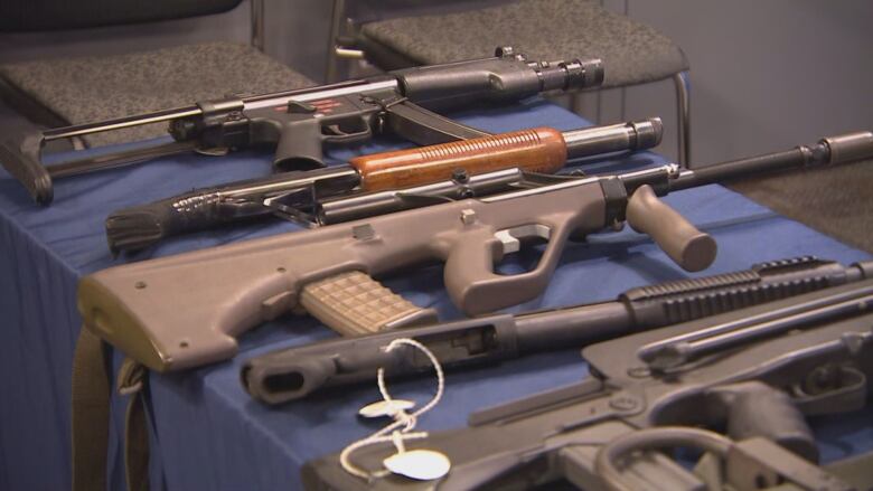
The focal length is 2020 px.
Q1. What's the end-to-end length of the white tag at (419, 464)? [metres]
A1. 0.05 m

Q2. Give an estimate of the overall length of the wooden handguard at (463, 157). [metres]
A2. 0.22 m

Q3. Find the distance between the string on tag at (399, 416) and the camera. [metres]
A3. 1.68 m

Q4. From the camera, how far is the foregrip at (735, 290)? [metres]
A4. 1.78 m

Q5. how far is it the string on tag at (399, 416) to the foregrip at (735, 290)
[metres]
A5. 0.33 m

